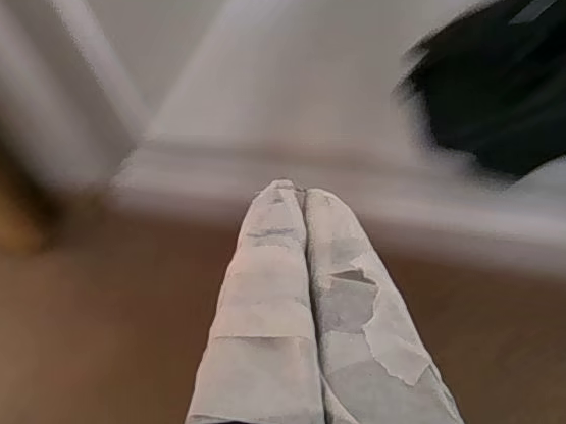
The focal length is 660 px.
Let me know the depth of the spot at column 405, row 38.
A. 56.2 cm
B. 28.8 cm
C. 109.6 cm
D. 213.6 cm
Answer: C
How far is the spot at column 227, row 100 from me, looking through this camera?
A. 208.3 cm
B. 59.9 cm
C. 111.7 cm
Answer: C
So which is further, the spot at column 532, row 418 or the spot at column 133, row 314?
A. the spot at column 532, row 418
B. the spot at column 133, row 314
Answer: B
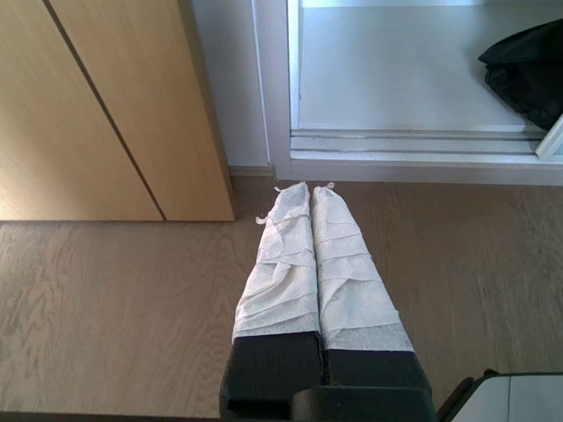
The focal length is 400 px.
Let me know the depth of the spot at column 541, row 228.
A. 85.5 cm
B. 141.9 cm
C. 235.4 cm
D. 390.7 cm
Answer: A
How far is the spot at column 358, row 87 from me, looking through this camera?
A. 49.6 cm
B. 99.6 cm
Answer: B
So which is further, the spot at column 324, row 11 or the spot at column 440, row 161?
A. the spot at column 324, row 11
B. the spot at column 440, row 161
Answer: A
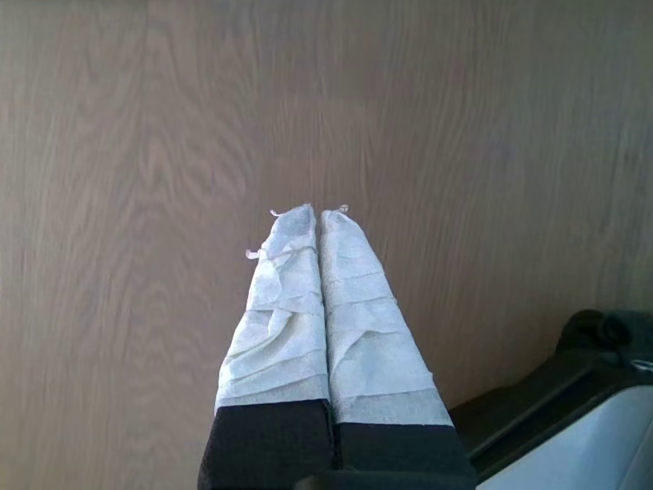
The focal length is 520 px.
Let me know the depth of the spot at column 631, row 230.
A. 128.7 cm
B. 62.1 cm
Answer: B
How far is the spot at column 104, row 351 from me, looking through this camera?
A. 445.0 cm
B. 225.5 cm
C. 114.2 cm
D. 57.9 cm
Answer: D
